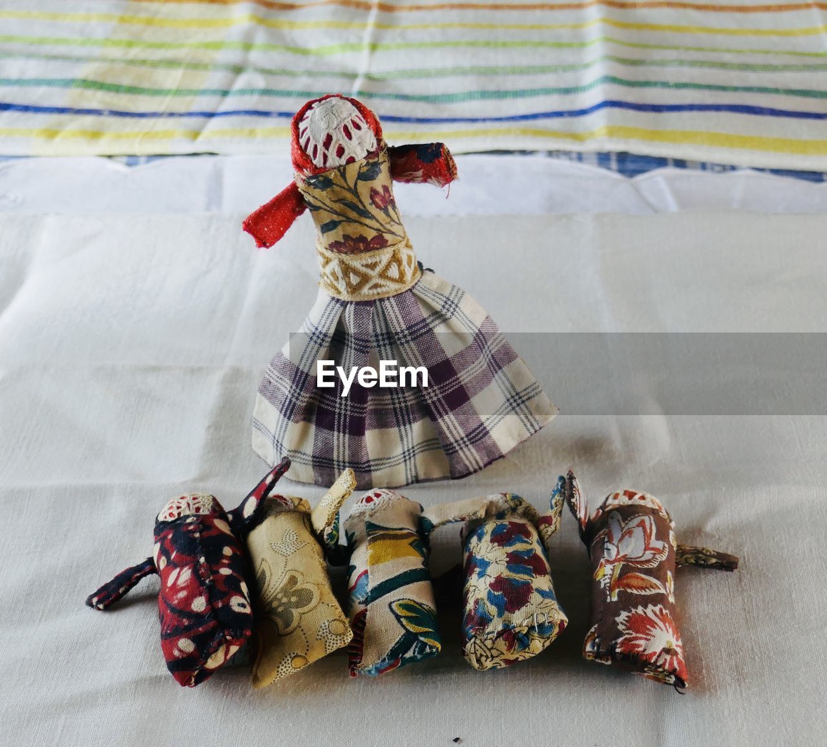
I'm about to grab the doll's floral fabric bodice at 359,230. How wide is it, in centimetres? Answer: 3.5cm
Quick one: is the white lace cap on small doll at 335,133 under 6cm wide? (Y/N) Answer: Y
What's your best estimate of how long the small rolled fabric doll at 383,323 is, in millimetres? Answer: 170mm
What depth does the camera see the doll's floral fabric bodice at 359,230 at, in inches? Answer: 21.8in
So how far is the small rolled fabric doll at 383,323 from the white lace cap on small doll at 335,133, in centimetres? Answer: 8.7cm
